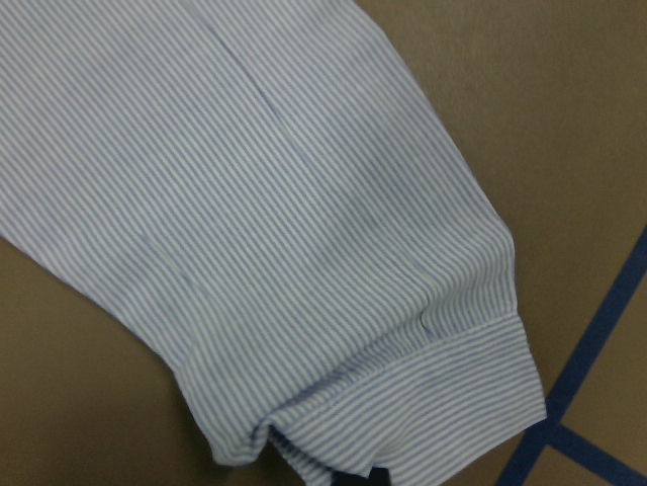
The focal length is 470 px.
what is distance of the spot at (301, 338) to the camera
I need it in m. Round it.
It's 0.17 m away.
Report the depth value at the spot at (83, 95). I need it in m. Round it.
Somewhere near 0.17 m.
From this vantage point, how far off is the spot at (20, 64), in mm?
The spot at (20, 64) sits about 171 mm away.
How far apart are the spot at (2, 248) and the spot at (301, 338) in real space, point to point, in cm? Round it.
About 11 cm.
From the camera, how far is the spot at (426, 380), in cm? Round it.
About 17 cm.
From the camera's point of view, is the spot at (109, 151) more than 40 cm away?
No
